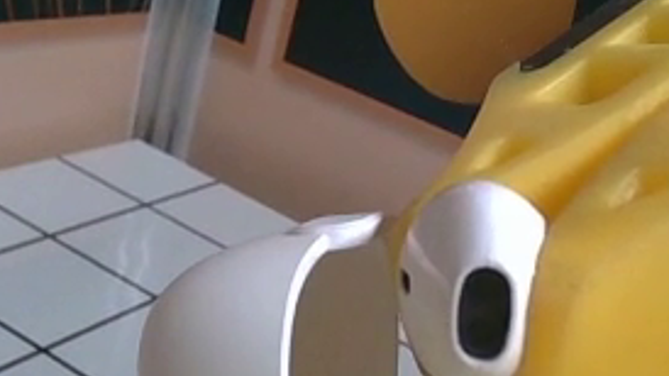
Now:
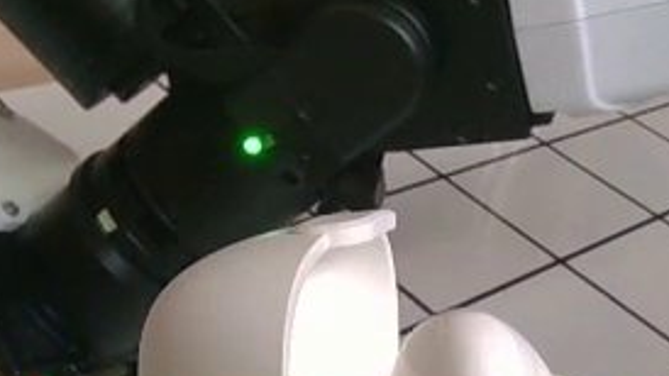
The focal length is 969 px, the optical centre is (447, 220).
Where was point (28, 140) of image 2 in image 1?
out of view
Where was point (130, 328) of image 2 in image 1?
out of view
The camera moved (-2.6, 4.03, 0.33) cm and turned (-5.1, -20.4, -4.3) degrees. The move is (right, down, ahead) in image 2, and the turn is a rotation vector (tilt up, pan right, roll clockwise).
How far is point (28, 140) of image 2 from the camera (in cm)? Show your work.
Match in image 1: out of view, so can't triangulate
Estimated depth ≈ 33.9 cm
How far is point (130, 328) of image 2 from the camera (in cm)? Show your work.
Match in image 1: out of view, so can't triangulate
Estimated depth ≈ 31.1 cm
